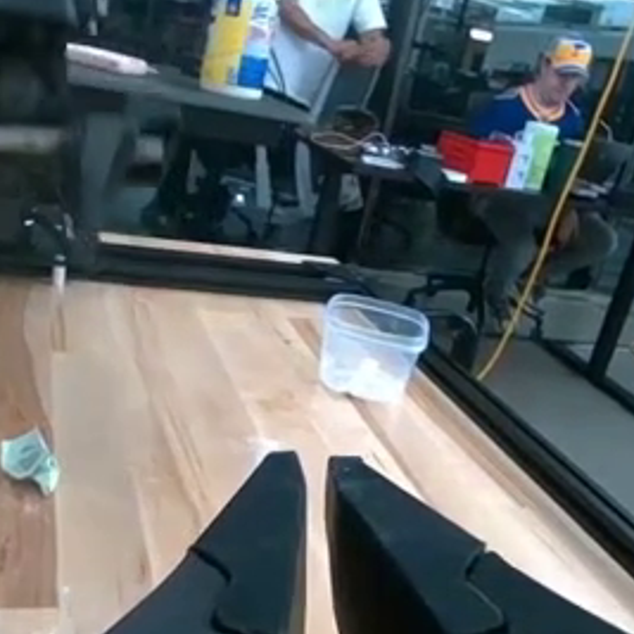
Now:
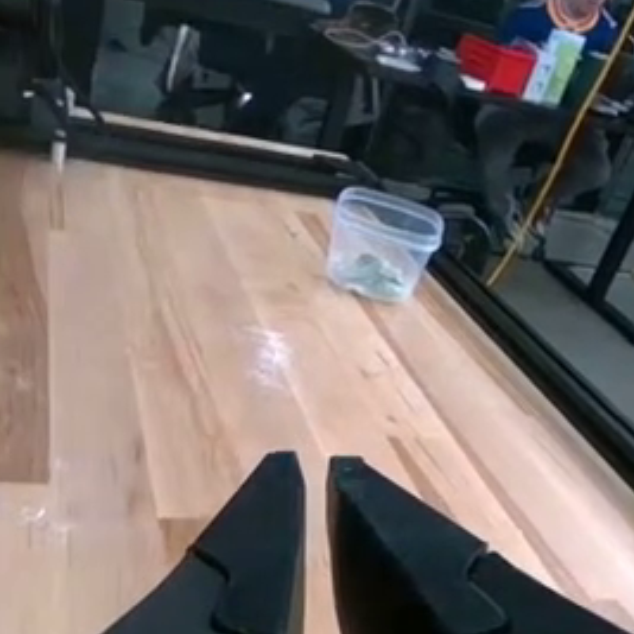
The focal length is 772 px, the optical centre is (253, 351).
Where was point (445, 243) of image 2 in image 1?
[432, 342]
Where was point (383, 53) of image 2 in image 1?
[367, 153]
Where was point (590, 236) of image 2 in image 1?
[585, 313]
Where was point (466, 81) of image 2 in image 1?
[448, 175]
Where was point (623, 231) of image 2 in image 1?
[617, 307]
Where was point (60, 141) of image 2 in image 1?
[60, 265]
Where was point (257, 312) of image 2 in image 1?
[255, 421]
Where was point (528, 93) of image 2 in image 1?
[509, 182]
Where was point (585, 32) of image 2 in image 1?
[556, 121]
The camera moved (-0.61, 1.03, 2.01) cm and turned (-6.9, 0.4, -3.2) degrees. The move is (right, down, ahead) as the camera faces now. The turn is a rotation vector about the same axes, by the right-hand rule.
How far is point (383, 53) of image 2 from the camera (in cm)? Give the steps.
Same point in image 1: (367, 153)
Lens distortion: small
Without the rotation = (367, 153) rotated by (6.9, -0.4, 3.2) degrees = (380, 57)
Disparity in y = 57 - 53 = 4 px, too small to triangulate
Depth ~ 272.9 cm
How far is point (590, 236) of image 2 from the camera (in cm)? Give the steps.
Same point in image 1: (585, 313)
Lens distortion: small
Without the rotation = (585, 313) rotated by (6.9, -0.4, 3.2) degrees = (587, 238)
Disparity in x = 587 - 590 = -3 px, too small to triangulate
Depth ~ 373.1 cm
